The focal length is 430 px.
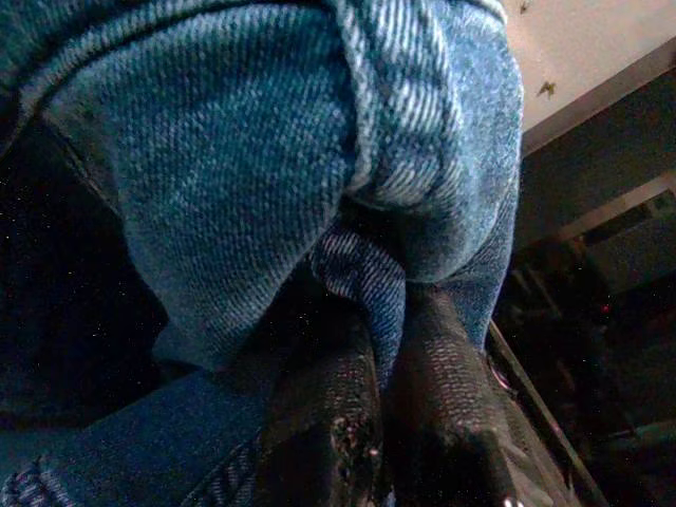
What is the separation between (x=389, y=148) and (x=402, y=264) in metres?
0.022

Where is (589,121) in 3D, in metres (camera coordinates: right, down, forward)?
(0.601, -0.300, 1.018)

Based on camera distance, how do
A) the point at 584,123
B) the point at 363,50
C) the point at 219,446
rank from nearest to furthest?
the point at 363,50 → the point at 219,446 → the point at 584,123

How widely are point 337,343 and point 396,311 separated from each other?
0.012 metres

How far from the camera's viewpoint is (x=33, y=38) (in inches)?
2.26

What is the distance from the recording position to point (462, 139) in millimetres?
59

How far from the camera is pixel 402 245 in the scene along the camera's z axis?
69mm

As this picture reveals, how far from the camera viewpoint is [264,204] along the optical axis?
0.056 metres

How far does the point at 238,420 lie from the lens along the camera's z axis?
0.090 m

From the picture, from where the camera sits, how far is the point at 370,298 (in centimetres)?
6.9

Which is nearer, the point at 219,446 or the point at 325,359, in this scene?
the point at 325,359

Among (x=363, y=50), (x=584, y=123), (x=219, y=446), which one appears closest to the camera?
(x=363, y=50)

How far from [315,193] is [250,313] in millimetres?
24

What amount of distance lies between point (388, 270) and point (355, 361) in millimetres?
16

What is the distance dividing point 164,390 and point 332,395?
58 mm

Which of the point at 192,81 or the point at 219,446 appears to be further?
the point at 219,446

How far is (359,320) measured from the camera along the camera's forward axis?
0.226ft

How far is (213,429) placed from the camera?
0.091 m

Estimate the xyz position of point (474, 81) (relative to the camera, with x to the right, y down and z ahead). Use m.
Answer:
(0.020, -0.024, 0.062)

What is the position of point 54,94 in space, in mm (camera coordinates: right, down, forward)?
(-40, -21, 60)

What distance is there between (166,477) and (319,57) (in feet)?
0.288

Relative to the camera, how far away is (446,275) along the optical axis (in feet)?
0.244
